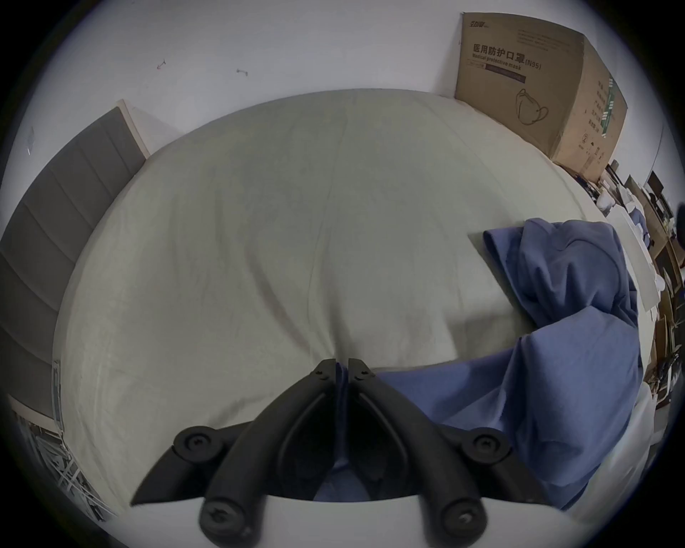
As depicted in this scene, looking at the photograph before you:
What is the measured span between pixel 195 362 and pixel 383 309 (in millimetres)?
144

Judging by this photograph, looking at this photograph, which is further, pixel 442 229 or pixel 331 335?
pixel 442 229

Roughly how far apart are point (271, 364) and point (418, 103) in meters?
0.700

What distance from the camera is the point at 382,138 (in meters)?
0.268

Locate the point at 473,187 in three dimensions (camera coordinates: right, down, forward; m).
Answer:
(0.159, -0.107, 0.199)

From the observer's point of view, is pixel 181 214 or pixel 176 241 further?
pixel 181 214

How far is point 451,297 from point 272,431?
0.134 meters

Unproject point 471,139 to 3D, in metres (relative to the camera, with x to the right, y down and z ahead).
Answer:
(0.251, -0.264, 0.286)

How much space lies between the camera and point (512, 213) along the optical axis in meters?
0.176

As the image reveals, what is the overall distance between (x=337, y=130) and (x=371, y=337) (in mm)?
339

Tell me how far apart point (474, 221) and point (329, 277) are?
0.153m

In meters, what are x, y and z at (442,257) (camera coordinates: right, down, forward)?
(0.080, -0.014, 0.150)

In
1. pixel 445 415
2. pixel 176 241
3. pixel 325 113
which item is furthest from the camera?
pixel 325 113

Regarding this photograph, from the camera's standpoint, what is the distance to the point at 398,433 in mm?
51

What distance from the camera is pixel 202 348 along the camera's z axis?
0.121 metres

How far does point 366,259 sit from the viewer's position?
0.499 ft

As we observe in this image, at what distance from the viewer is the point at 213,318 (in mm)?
133

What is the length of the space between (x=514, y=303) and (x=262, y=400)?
0.196m

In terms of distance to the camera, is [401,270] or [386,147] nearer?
[401,270]

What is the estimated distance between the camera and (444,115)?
14.73 inches

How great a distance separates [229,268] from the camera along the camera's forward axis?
0.156 meters

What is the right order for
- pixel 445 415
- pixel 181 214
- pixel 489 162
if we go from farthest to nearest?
pixel 489 162 > pixel 181 214 > pixel 445 415

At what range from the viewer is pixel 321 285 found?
5.64 inches
